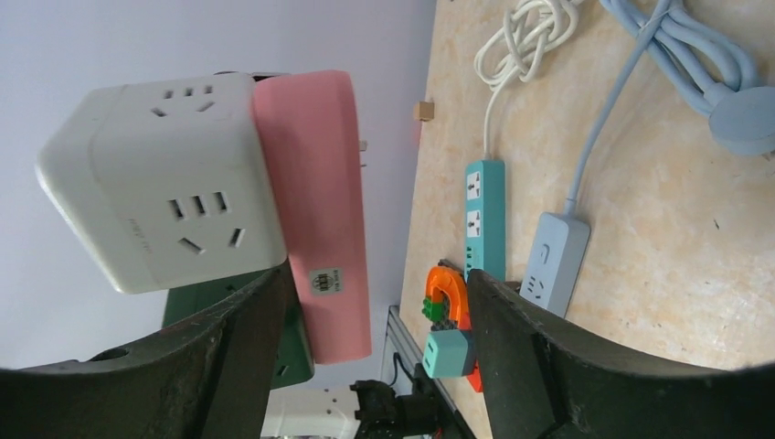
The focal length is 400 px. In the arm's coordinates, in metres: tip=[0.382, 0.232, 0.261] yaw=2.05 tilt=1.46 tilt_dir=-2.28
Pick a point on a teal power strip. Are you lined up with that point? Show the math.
Teal power strip: pixel (485, 173)
Where the gripper would land if lowered vertically: (377, 276)
Offset right in the image ≈ -0.253 m (measured in the arm's xy plane; from this camera angle, the point appears right of the landing spot)
Offset up in the image ≈ 0.182 m
Image right, in the arm's axes = (cos(yaw), sin(yaw)) = (cos(2.05), sin(2.05)) = (-0.461, 0.887)
Image up, in the arm's axes = (-sin(yaw), cos(yaw)) = (-0.887, -0.461)
Move = offset right × image right + offset up × image up = -0.253 × (-0.461, 0.887) + 0.182 × (-0.887, -0.461) = (-0.045, -0.308) m
Target = tip + move = (0.382, 0.232) + (-0.045, -0.308) = (0.337, -0.076) m
Distance to move = √((-0.045)² + (-0.308)²) = 0.311 m
Lined up (within 0.02 m)? 0.311 ≥ 0.02, so no
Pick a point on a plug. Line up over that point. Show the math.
Plug: pixel (560, 240)
Where the gripper would land if lowered vertically: (377, 276)
Offset right in the image ≈ -0.145 m (measured in the arm's xy plane; from this camera angle, the point appears right of the landing spot)
Offset up in the image ≈ 0.068 m
Image right, in the arm's axes = (cos(yaw), sin(yaw)) = (cos(2.05), sin(2.05)) = (-0.461, 0.887)
Image up, in the arm's axes = (-sin(yaw), cos(yaw)) = (-0.887, -0.461)
Move = offset right × image right + offset up × image up = -0.145 × (-0.461, 0.887) + 0.068 × (-0.887, -0.461) = (0.007, -0.160) m
Target = tip + move = (0.382, 0.232) + (0.007, -0.160) = (0.389, 0.072) m
Distance to move = √(0.007² + (-0.160)²) = 0.160 m
Already lined up (within 0.02 m)? 0.160 ≥ 0.02, so no
